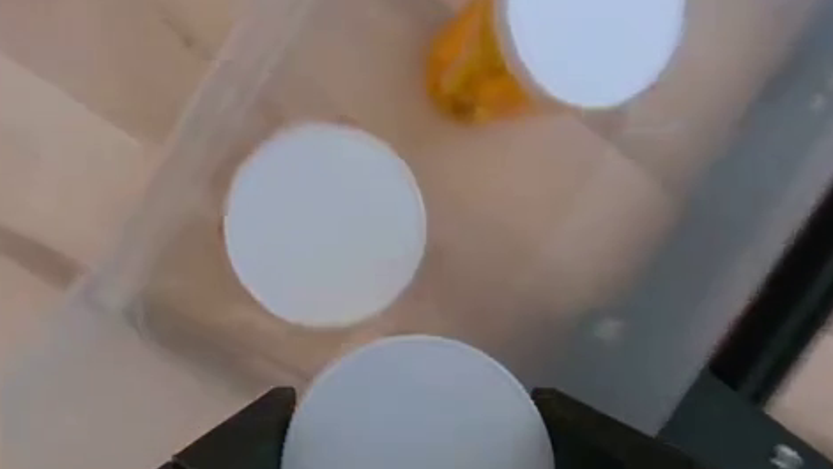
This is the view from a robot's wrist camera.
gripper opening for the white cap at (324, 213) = 43 mm
